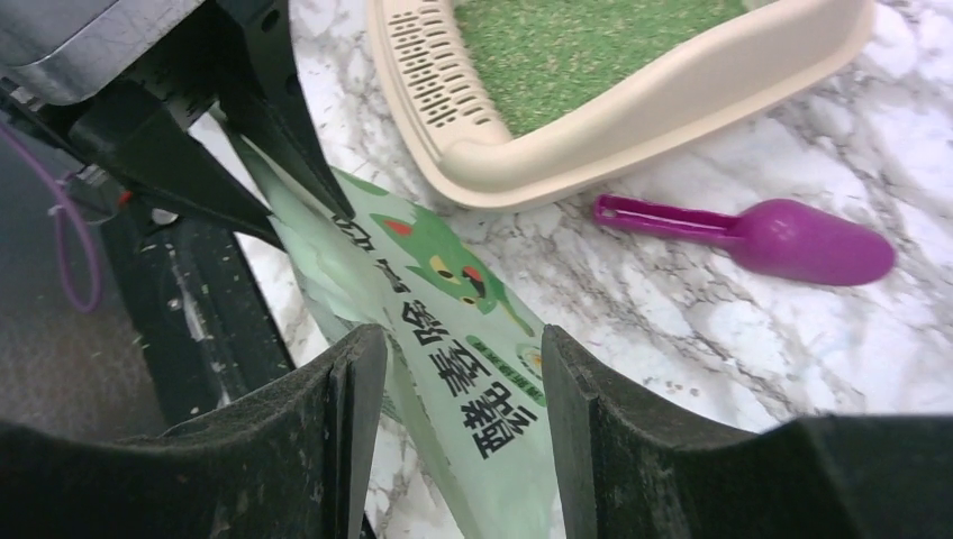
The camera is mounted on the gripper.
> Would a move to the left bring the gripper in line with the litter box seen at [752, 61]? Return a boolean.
False
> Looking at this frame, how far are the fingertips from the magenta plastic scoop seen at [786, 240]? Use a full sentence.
The magenta plastic scoop seen at [786, 240] lies roughly 12.5 inches from the fingertips.
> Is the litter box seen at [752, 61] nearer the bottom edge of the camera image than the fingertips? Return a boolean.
False.
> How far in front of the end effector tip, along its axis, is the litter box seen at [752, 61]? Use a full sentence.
To be level with the litter box seen at [752, 61], the gripper must still advance 8.8 inches.
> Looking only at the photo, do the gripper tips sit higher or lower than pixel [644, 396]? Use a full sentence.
In the photo, the gripper tips appear higher than pixel [644, 396].
